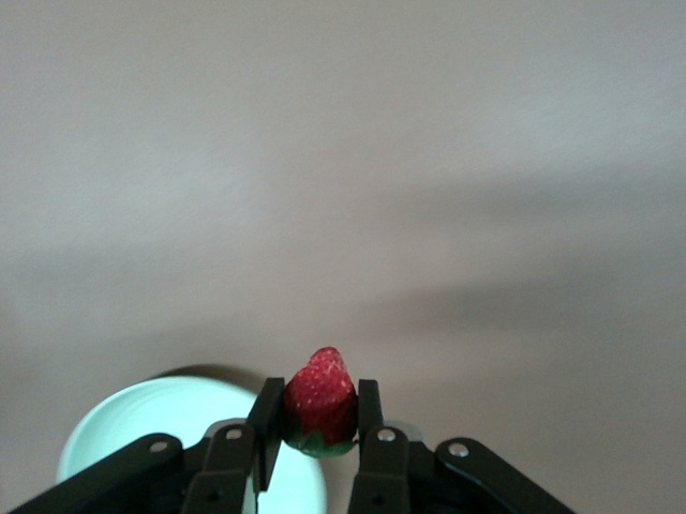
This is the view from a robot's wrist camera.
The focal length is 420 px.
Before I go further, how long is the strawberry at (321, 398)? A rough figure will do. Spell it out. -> Thirty-seven millimetres
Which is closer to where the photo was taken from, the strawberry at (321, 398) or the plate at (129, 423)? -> The strawberry
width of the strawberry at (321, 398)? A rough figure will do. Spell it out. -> Twenty-seven millimetres
